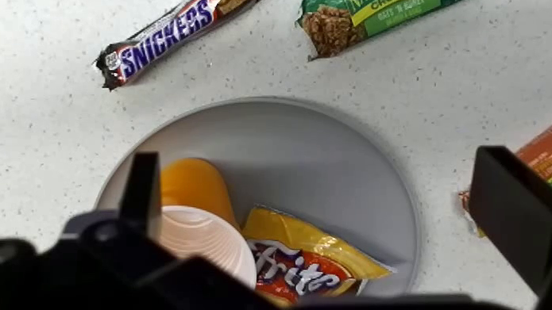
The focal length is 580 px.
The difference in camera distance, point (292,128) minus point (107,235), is 13.3 inches.
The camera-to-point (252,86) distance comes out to 17.1 inches.
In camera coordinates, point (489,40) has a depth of 17.4 inches.
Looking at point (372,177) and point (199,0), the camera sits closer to point (199,0).
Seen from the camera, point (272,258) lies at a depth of 18.4 inches.
